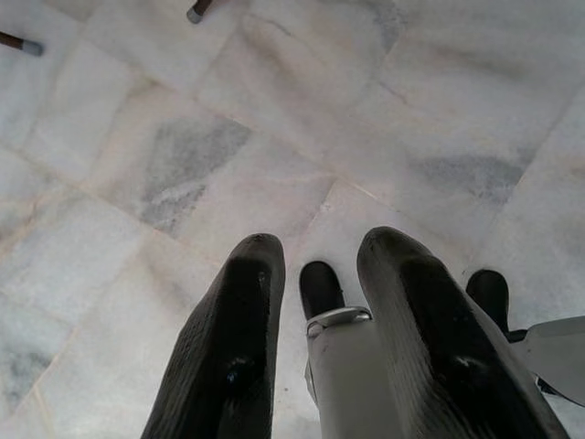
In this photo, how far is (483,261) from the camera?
665 mm

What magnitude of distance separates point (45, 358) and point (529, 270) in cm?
89.8

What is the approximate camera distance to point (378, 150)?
2.267 feet

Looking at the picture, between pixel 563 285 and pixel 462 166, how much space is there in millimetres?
270

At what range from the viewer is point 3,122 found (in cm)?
74.5

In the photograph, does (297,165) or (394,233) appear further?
(297,165)

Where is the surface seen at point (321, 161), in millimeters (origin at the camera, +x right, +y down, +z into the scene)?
(46, -111, 695)

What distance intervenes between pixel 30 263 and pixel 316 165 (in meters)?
0.58

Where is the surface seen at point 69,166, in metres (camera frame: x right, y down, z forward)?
(-0.448, -0.107, 0.728)

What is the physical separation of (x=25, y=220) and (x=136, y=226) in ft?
0.74

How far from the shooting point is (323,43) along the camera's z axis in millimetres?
719

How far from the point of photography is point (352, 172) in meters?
0.69

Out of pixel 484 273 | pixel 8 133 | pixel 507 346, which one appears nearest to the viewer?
pixel 507 346

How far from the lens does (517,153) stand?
68.1 cm

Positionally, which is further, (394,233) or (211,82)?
(211,82)

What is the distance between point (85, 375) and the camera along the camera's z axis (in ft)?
2.25

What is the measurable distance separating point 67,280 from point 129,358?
0.628 ft

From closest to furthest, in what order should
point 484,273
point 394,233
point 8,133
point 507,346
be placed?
1. point 507,346
2. point 394,233
3. point 484,273
4. point 8,133

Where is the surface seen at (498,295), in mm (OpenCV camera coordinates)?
(345, 127, 634)

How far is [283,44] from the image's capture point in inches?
28.44

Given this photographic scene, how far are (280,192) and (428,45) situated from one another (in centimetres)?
40.0

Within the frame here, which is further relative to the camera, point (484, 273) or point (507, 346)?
point (484, 273)

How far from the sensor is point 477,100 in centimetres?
69.3
